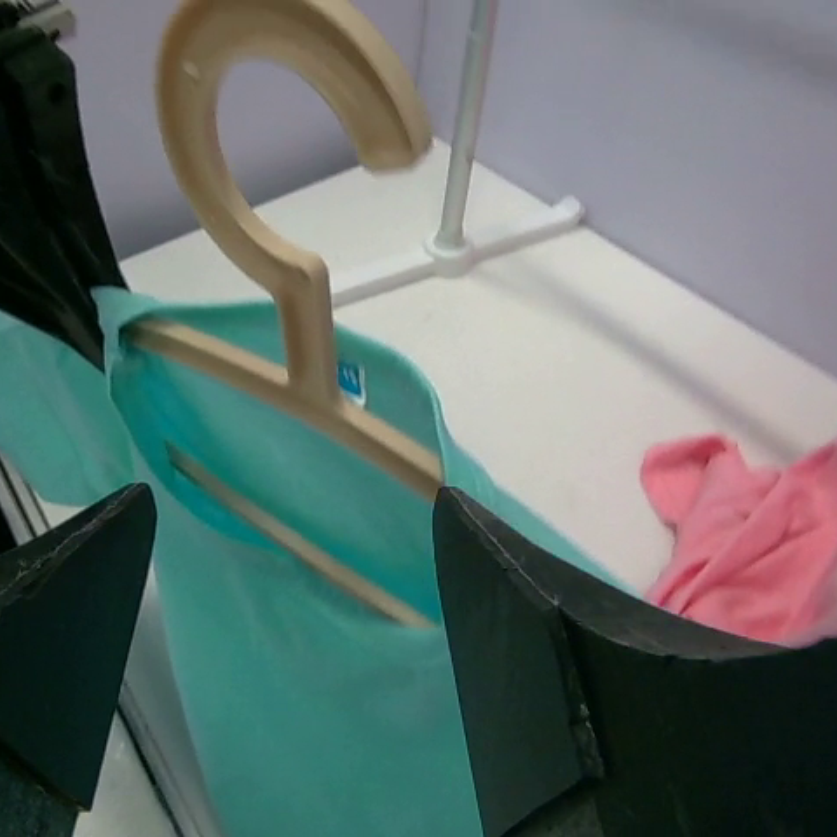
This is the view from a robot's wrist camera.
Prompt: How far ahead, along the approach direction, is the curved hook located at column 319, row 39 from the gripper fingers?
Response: 5.6 centimetres

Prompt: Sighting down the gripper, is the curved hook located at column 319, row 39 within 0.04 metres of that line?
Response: No

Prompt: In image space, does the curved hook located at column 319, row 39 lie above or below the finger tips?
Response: Above

